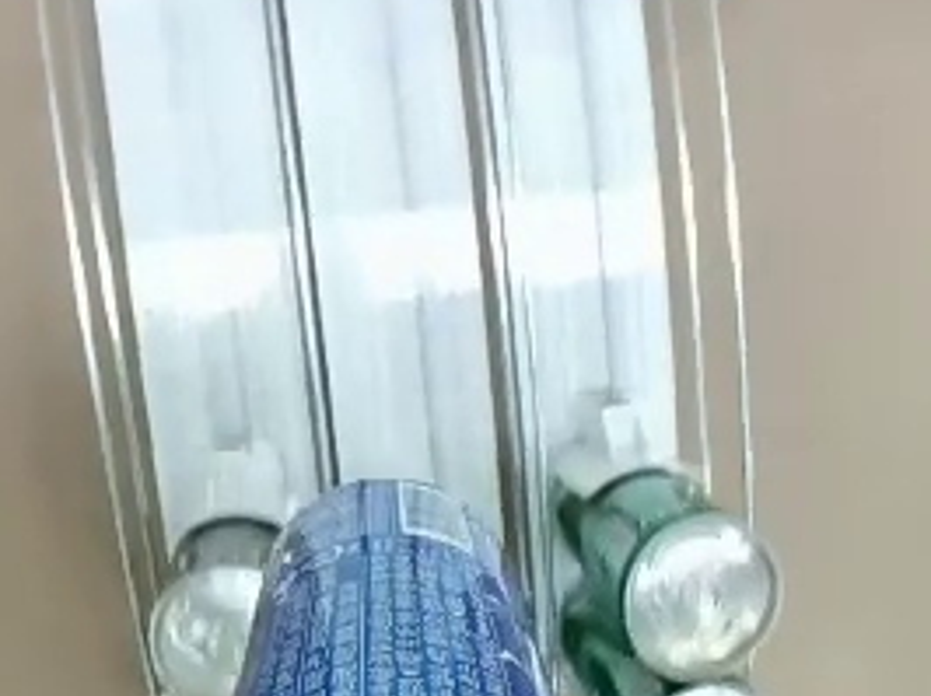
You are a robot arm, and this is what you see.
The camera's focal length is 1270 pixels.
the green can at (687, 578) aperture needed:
5 cm
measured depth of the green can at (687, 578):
38 cm
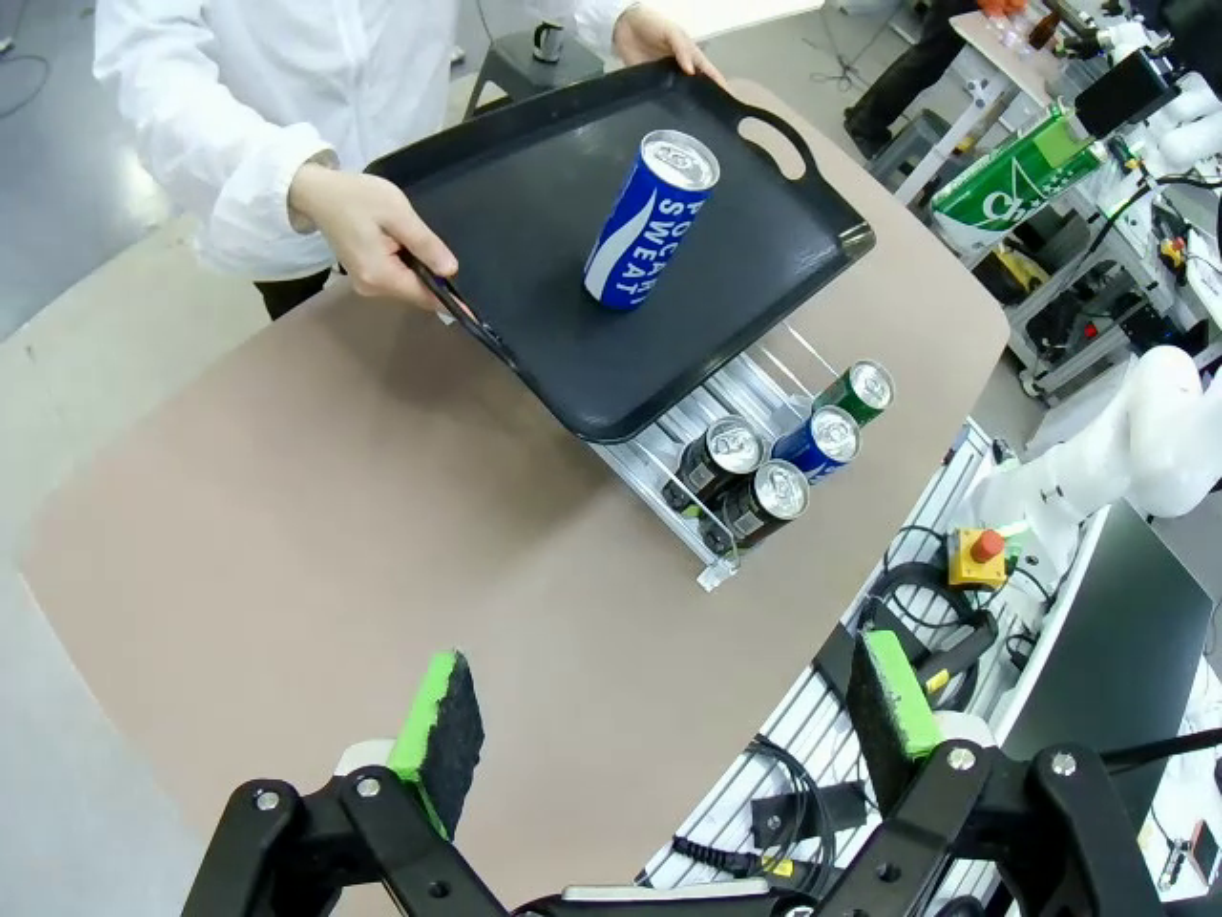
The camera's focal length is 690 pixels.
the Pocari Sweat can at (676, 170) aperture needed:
5 cm
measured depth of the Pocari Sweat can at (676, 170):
42 cm
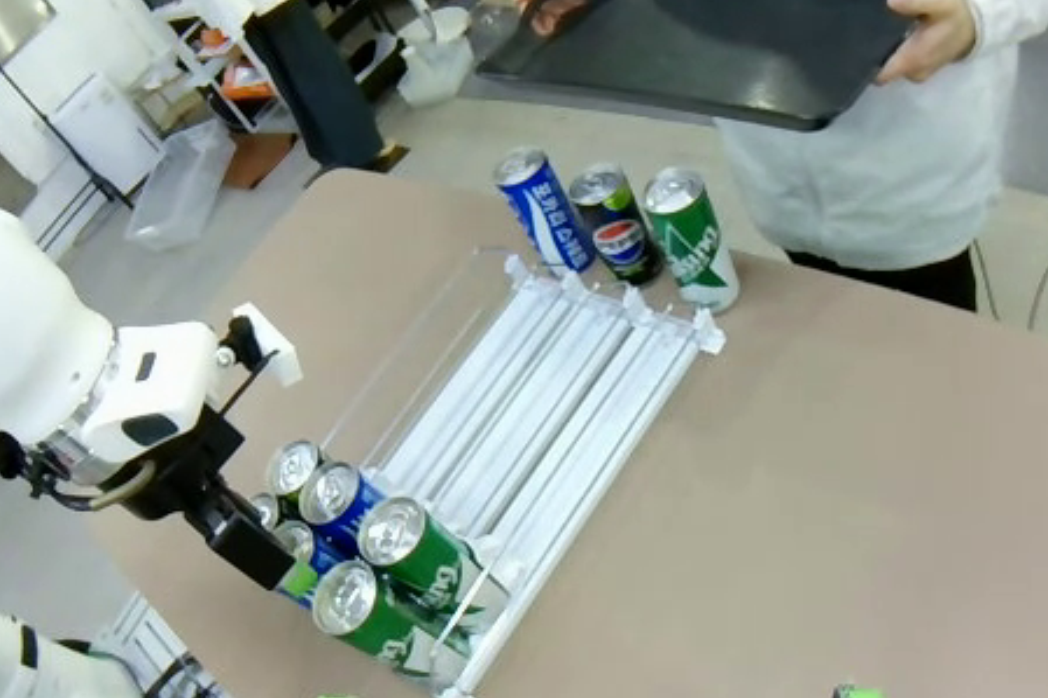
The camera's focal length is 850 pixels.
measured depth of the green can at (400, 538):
54 cm
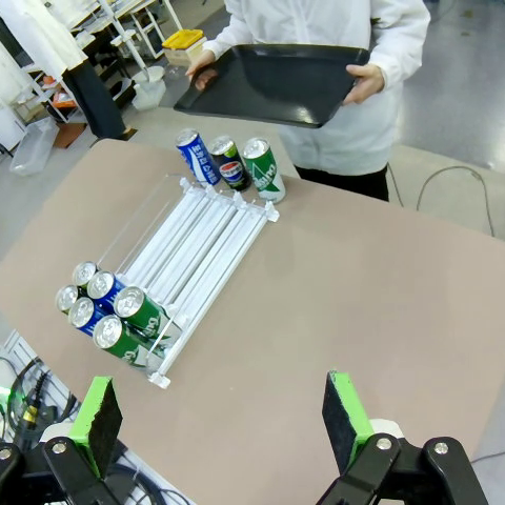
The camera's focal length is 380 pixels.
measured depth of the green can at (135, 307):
54 cm
